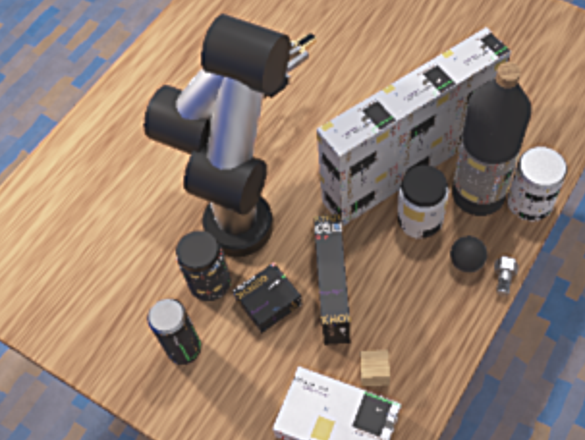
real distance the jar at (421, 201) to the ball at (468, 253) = 108 mm
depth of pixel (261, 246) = 1290 mm
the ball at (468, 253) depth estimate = 1210 mm
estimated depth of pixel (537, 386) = 1776 mm
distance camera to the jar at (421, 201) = 1191 mm
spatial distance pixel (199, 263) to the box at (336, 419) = 289 mm
